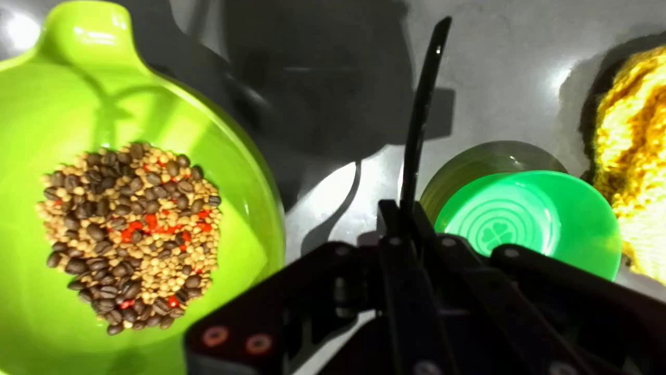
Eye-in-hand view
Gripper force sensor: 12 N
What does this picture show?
A black gripper is over a shiny grey surface, with a lime-green bowl of mixed beans or grains on the left and a green cup on the right.
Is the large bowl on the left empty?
No, it isn't empty.
I'd like to know the distance between the green cup near (x=536, y=221) and the lime bowl near (x=242, y=224). No need to be exact.
approx. 216 mm
What is the distance between the camera and the green cup near (x=536, y=221)? No need to be exact.
approx. 285 mm
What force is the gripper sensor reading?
12 N
How far does the camera sit from the counter near (x=494, y=99)? No need to be exact.
approx. 267 mm
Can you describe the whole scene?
A lime-green bowl holding dark brown, tan and red bits that look like beans or grains sits on a shiny grey surface. A smaller green cup is on the right, next to a fuzzy yellow item at the edge of the view. Black gripper parts reach in from the bottom of the picture.
